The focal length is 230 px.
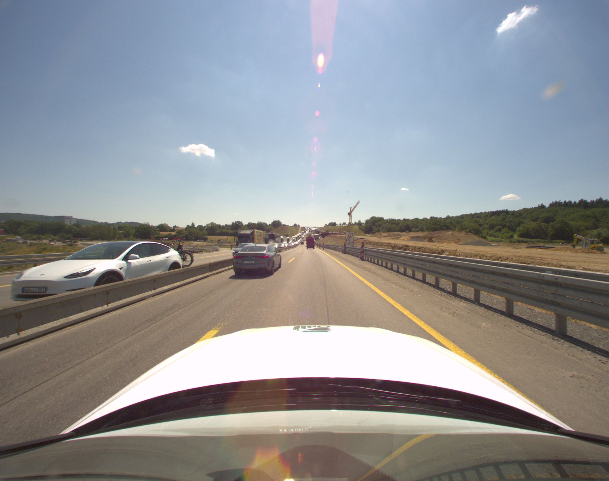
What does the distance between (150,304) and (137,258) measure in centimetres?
218

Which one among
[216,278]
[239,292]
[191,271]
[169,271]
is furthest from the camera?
[216,278]

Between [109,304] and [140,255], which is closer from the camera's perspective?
[109,304]

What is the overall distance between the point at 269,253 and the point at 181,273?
3581 mm

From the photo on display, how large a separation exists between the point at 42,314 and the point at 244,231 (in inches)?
1235

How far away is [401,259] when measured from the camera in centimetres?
1095

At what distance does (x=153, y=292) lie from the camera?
6.40 m

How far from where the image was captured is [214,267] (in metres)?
10.7

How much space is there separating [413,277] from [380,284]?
2.58m

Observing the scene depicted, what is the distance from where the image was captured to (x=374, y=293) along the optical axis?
6.59 m

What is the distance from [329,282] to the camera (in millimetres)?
8374

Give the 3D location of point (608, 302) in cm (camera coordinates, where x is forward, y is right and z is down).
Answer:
(310, 408, 86)

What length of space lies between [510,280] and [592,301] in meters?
1.45

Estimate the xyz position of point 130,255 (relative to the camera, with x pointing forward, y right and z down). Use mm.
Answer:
(6942, -5441, 497)

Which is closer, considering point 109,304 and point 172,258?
point 109,304

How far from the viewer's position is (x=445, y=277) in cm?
709

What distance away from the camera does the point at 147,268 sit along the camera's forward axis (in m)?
7.46

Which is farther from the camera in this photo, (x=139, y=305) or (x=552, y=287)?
(x=139, y=305)

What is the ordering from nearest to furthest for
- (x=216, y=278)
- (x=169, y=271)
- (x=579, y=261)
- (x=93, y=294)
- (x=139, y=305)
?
(x=93, y=294) → (x=139, y=305) → (x=169, y=271) → (x=216, y=278) → (x=579, y=261)

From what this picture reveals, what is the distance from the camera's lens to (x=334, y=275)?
32.5ft

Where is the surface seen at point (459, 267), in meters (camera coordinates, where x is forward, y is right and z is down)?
(6.42, 4.25, 0.80)

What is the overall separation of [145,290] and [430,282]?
9.26 metres

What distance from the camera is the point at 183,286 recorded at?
793cm
